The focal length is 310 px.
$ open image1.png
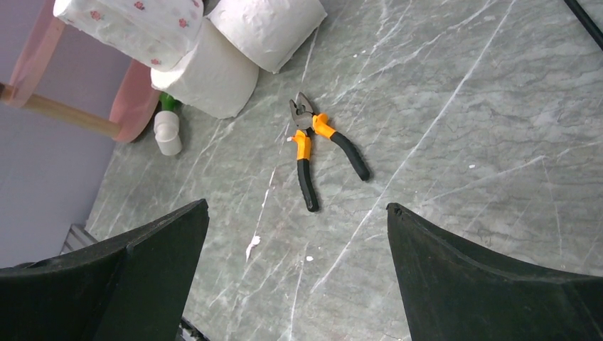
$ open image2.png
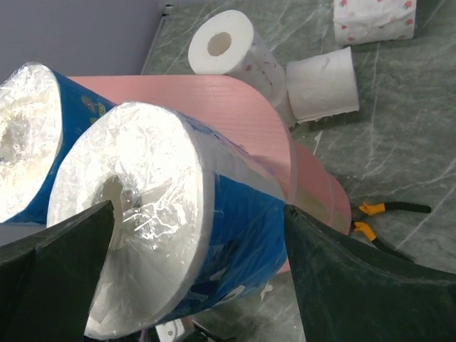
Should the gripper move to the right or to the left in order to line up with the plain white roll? right
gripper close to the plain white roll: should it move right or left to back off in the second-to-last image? right
